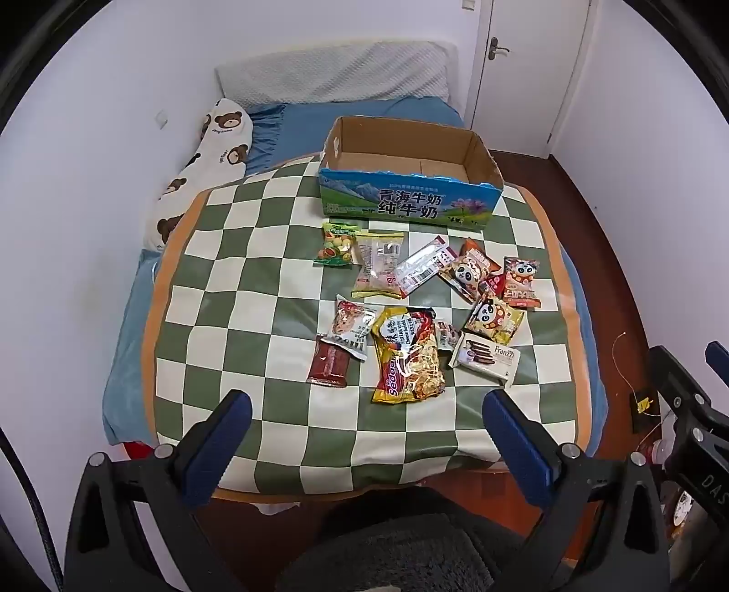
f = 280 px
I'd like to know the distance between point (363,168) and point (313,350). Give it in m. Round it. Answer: 0.43 metres
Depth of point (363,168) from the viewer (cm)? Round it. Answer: 59 centimetres
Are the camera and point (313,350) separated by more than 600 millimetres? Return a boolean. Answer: False
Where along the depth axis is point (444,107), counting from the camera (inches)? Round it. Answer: 52 inches
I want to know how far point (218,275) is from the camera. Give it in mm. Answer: 481 millimetres
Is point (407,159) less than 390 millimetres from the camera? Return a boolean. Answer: False
